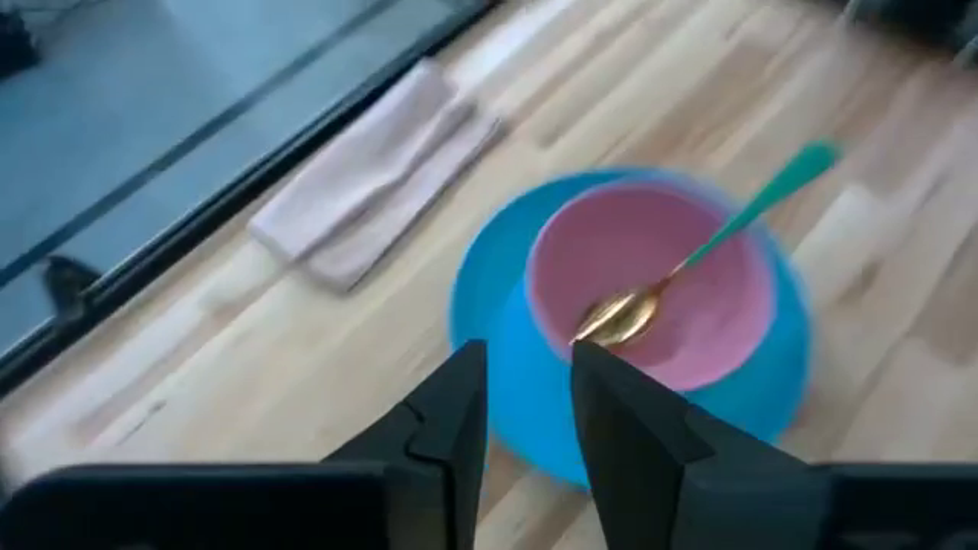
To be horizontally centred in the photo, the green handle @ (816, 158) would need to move left.
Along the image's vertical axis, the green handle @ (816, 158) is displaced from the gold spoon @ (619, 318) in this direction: up.
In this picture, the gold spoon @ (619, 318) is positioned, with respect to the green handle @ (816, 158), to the left.
